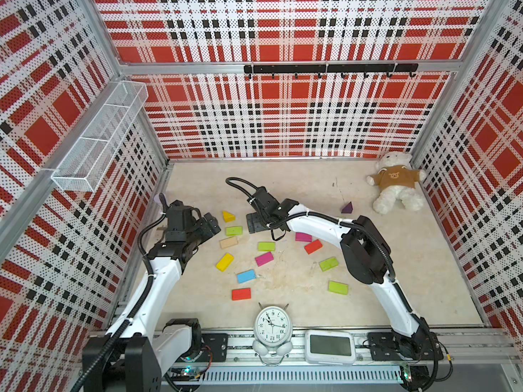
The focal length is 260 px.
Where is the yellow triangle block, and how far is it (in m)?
(227, 217), 1.024 m
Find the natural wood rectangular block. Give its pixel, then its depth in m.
(230, 241), 0.966 m
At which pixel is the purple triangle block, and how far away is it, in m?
(348, 209), 1.034 m
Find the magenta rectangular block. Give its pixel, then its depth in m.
(261, 260), 0.919 m
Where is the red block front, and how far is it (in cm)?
(240, 294), 84.8 cm
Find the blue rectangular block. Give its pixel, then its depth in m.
(248, 275), 0.884 m
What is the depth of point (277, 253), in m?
0.94
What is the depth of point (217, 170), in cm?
120.6
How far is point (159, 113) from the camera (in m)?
1.08
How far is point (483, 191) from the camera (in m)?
0.85
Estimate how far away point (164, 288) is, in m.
0.51
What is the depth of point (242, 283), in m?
0.87
